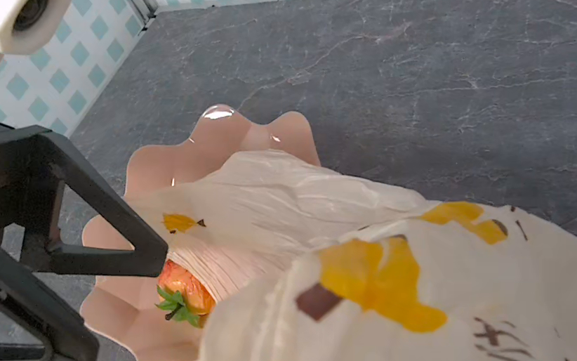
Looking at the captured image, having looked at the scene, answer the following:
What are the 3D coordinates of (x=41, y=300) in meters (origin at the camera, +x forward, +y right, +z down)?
(0.120, -0.070, 0.032)

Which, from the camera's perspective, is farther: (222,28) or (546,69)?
(222,28)

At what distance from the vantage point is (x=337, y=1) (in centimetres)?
61.8

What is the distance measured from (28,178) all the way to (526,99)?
0.39 m

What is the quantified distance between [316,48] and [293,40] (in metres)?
0.04

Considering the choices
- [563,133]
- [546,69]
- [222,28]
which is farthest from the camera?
[222,28]

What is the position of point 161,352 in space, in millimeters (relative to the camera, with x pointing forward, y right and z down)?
(358, -101, 129)

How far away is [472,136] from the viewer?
1.461 ft

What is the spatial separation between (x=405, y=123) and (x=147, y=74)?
399 millimetres

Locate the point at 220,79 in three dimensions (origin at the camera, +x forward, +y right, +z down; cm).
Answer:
(62.4, -9.2, -12.4)

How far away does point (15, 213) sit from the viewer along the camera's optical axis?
0.20m

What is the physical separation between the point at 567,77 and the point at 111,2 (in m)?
0.67

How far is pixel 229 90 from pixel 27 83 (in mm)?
354

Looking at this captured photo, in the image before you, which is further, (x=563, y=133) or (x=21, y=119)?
(x=21, y=119)

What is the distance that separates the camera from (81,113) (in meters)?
0.79

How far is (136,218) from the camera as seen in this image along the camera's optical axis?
7.87 inches

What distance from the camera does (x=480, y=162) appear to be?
1.407 feet

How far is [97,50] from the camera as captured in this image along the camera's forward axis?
79.6cm

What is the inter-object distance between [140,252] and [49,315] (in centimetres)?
8.3

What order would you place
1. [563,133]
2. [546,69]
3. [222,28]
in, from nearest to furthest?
[563,133]
[546,69]
[222,28]

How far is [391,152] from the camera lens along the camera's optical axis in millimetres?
464

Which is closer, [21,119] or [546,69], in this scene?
[546,69]

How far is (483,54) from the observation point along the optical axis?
49.0 centimetres
